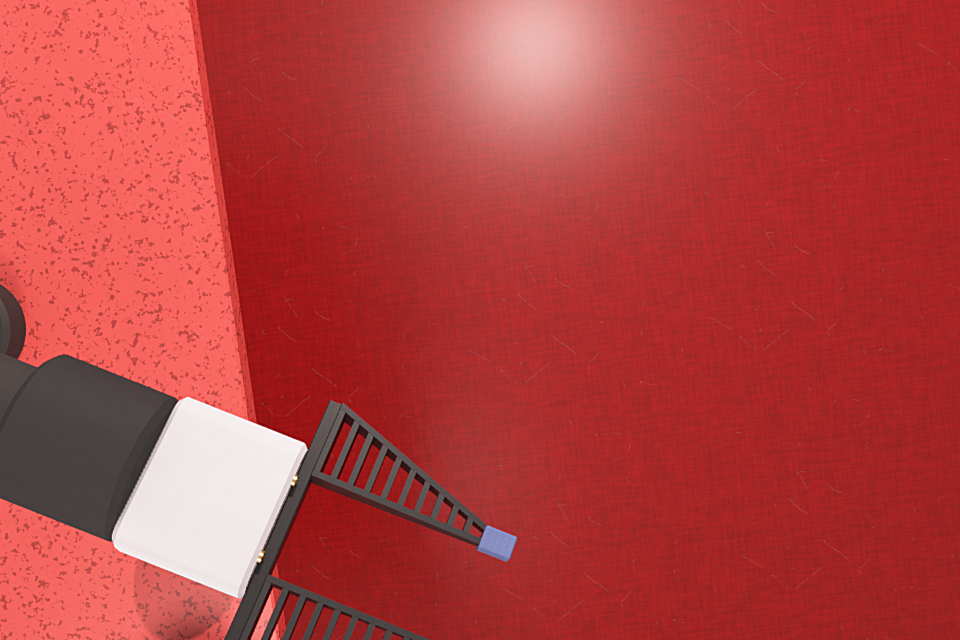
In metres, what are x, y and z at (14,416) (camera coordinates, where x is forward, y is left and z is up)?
(0.424, 0.184, -0.038)

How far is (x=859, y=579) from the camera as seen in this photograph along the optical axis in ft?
4.96

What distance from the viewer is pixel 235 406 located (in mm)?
810

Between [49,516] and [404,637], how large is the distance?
15.4cm

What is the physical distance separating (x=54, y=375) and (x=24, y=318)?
406mm

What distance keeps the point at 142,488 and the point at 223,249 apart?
0.40 metres

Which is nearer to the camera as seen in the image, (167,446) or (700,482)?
(167,446)

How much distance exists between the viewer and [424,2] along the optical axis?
59.02 inches

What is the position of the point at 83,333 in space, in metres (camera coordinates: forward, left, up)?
(0.809, 0.300, -0.010)

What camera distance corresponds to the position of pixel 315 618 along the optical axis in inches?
17.21

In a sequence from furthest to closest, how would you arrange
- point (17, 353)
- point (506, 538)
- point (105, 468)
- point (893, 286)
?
point (893, 286), point (17, 353), point (506, 538), point (105, 468)

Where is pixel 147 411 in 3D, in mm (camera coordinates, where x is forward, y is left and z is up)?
(437, 136, -37)

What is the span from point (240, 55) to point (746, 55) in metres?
0.71

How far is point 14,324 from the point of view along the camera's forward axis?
78.6 cm

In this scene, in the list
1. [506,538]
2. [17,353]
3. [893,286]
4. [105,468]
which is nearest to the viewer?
[105,468]

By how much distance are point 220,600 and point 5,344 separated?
247mm

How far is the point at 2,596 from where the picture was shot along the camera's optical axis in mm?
813

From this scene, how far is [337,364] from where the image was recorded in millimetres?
1508

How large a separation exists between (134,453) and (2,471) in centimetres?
5.3

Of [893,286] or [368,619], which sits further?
[893,286]

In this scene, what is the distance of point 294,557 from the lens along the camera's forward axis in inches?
59.56

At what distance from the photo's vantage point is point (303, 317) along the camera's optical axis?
1.51 metres

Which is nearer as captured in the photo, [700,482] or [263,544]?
[263,544]
